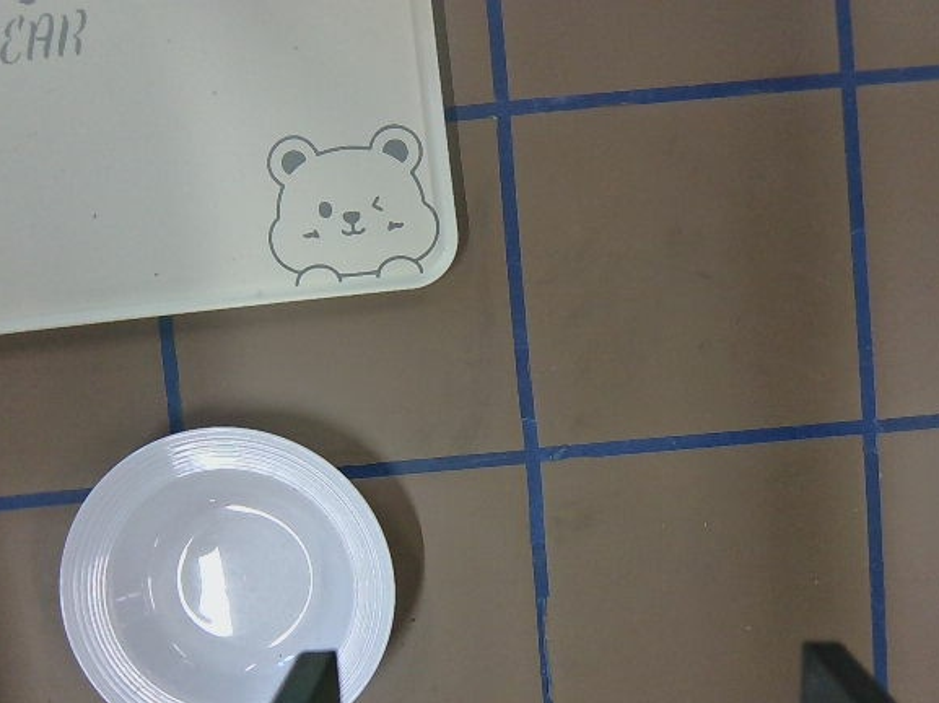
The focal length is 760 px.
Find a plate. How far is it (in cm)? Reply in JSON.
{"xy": [227, 586], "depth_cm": 53.1}
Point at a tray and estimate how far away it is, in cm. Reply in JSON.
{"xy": [179, 163], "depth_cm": 51.4}
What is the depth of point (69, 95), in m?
0.510
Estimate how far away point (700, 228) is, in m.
0.522
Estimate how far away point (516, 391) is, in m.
0.529
